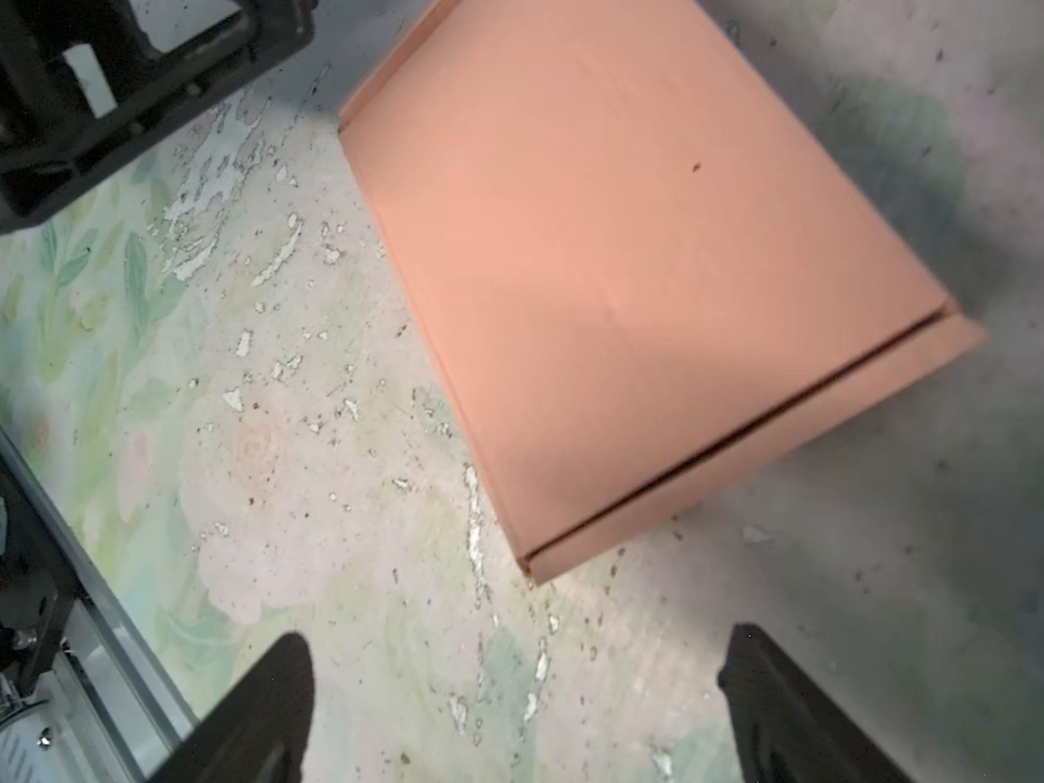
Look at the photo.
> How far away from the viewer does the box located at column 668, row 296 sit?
Maybe 12.1 cm.
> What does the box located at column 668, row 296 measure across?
Best guess: 10.0 cm.
